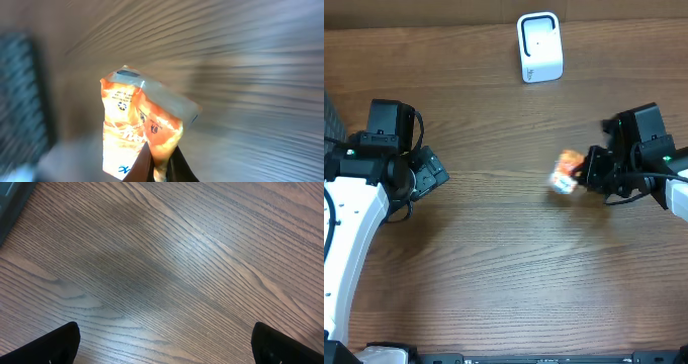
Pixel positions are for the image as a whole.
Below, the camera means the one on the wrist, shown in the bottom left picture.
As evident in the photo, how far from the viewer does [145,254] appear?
0.22 m

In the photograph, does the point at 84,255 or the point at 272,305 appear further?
the point at 272,305

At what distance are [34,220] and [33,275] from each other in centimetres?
7.2

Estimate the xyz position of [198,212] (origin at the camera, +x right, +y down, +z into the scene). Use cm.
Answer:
(4.8, -8.2, 21.7)

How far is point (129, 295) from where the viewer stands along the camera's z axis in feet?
0.77

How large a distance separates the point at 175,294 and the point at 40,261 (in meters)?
0.19

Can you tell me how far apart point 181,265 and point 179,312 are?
0.07 m

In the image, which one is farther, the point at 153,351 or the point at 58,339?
the point at 153,351

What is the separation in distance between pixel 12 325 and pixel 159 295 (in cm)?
21.3

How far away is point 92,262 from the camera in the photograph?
0.727 ft

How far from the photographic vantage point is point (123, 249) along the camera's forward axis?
0.22 metres

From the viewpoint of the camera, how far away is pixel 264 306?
251 millimetres

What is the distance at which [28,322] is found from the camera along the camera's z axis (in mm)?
232

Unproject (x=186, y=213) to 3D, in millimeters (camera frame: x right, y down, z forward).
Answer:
(31, -80, 217)

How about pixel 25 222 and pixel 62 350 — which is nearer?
pixel 62 350

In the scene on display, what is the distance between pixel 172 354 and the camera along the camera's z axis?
25.7 centimetres

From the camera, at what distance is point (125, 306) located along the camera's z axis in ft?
0.78

